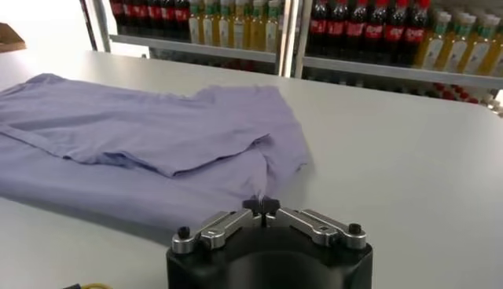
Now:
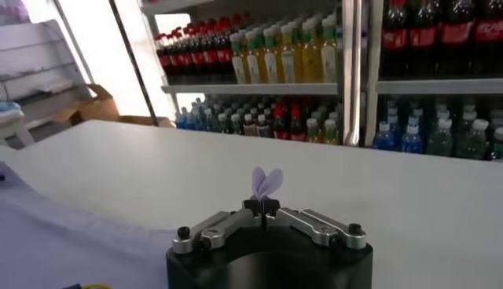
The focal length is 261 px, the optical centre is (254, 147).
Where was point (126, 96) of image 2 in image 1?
[43, 43]
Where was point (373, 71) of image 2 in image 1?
[301, 48]
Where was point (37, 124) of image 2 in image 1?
out of view
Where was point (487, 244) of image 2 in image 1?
[347, 107]
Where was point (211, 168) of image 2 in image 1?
[198, 79]
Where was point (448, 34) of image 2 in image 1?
[350, 29]
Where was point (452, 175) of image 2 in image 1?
[339, 89]
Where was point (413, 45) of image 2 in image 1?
[329, 32]
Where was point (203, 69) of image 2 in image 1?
[158, 24]
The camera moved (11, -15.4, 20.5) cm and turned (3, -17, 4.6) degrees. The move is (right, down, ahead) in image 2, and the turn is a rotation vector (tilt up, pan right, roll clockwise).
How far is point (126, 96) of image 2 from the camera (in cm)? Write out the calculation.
Same point in image 1: (43, 43)
Lens distortion: small
With the camera's turn undone = (43, 43) rotated by (-3, 17, -4.6) degrees = (145, 85)
Disparity in x = 145 - 126 = 19 px
Pixels from centre = 145 - 254 = -109 px
Depth = (focal length · move right - pixels from centre · move ahead) / disparity = (261 · 11 - (-109) · 20.5) / 19 = (2871 - (-2234.5)) / 19 = 5105.5 / 19 = 268.7 cm
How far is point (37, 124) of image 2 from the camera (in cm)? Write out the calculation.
Same point in image 1: out of view, so can't triangulate
Estimated depth ≈ 266.4 cm
